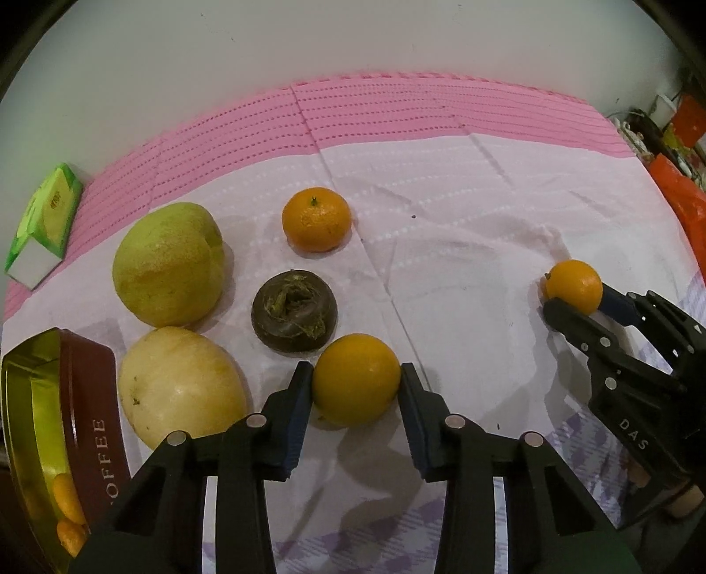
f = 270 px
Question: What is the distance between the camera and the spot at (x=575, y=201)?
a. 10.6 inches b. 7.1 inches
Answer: b. 7.1 inches

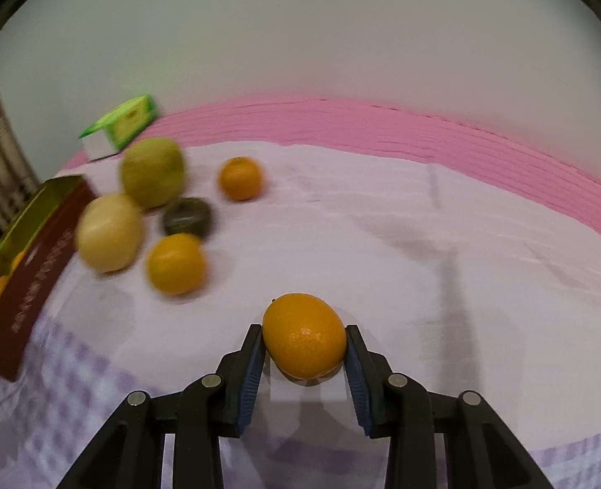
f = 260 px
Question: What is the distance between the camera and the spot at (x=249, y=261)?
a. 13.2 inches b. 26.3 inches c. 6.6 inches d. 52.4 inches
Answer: c. 6.6 inches

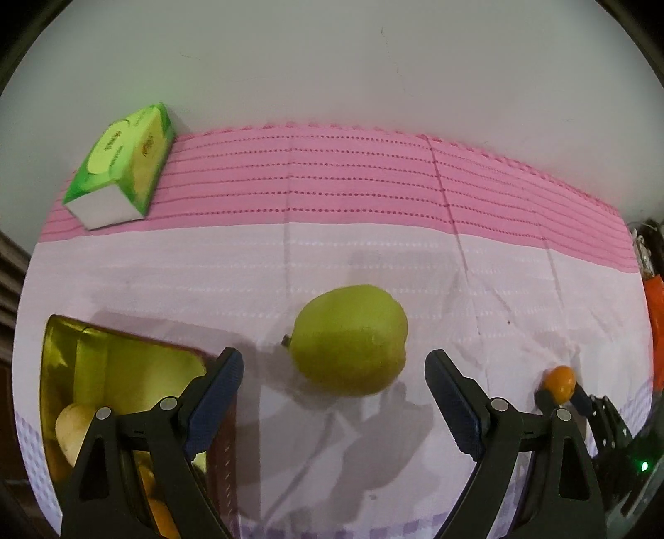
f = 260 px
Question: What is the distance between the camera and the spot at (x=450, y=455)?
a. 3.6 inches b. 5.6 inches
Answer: b. 5.6 inches

